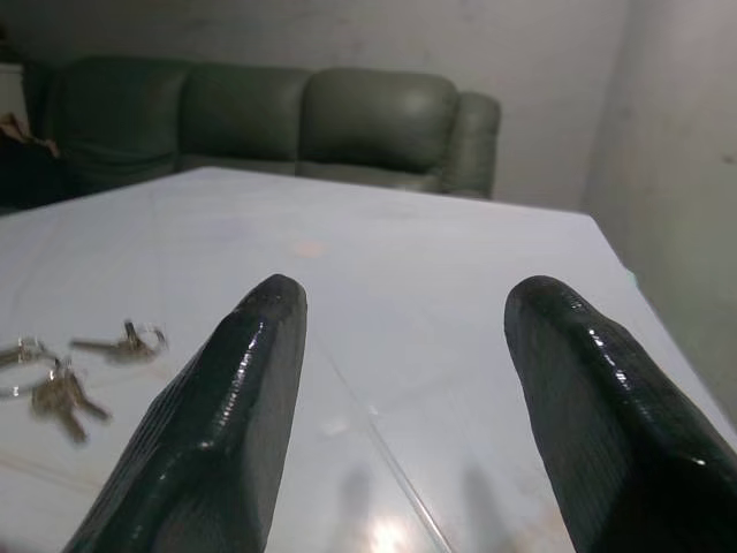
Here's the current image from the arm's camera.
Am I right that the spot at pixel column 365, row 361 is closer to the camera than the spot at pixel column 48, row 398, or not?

no

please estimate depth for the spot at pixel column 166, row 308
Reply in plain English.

Roughly 0.379 m.

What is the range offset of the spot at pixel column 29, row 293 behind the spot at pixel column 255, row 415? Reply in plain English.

Roughly 0.328 m farther from the camera.

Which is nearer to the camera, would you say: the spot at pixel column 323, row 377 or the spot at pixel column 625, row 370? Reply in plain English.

The spot at pixel column 625, row 370 is in front.

